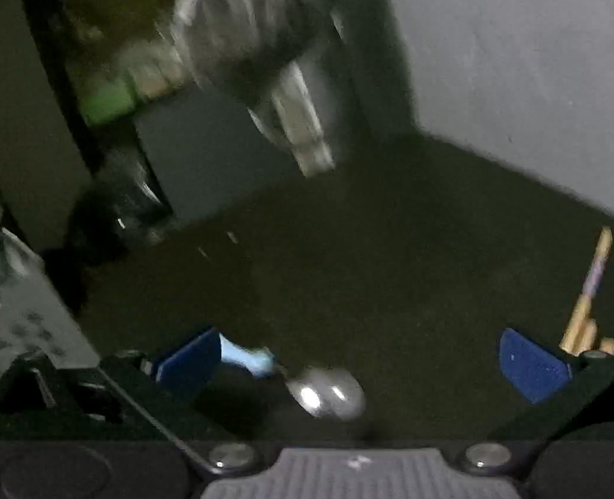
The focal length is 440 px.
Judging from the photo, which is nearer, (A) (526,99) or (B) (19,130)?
(A) (526,99)

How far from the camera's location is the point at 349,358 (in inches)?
10.26

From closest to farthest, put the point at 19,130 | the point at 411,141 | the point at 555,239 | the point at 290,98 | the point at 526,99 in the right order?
the point at 555,239 → the point at 526,99 → the point at 411,141 → the point at 290,98 → the point at 19,130

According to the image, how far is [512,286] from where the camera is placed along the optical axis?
0.827 ft

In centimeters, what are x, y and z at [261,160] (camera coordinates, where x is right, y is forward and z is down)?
(-12.5, 116.8, -23.7)

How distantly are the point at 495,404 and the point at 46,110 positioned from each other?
2.060m

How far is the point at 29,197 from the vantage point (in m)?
1.676

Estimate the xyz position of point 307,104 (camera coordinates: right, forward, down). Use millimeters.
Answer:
(-3, 772, -263)

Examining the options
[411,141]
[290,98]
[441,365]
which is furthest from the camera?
[290,98]

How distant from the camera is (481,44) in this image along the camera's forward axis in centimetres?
33.4

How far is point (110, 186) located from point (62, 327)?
1.665 m

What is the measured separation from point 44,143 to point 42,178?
6.08 inches

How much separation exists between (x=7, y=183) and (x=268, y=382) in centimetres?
190.9

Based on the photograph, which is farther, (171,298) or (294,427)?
(171,298)

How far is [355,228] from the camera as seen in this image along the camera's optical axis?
1.302 ft

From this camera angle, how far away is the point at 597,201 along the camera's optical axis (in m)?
0.276

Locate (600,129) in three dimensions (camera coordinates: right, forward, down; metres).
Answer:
(0.197, 0.240, -0.080)

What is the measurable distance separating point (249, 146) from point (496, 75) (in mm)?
878

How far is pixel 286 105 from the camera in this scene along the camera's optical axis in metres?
0.786

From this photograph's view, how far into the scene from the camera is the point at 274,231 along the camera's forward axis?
461 mm

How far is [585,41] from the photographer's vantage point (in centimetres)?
21.3

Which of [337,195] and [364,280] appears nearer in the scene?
[364,280]

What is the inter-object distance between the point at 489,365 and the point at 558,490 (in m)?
0.181
